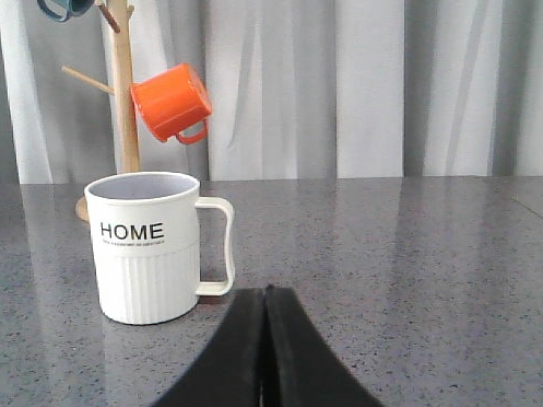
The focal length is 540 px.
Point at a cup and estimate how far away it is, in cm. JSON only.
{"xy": [148, 248], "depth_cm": 37.4}
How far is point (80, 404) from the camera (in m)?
0.313
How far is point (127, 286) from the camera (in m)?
0.382
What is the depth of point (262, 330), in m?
0.093
